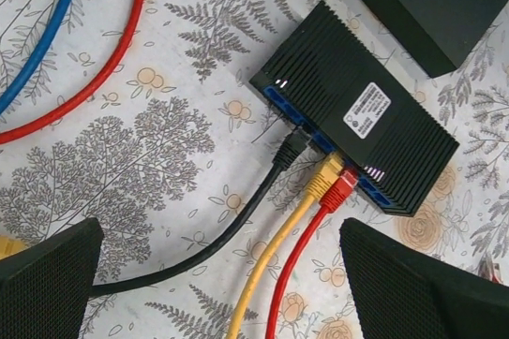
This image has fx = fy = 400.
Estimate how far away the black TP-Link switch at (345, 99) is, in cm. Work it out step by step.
Physical size ≈ 13.8 cm
Endpoints: (285, 41), (432, 184)
Size in pixels = √((432 − 285)² + (184 − 41)²) = 205 px
Depth = focal length × physical size ÷ size in pixels = 400 × 13.8 ÷ 205 = 26.9 cm
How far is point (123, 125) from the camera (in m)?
0.244
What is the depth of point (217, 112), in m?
0.261
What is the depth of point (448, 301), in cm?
7.8
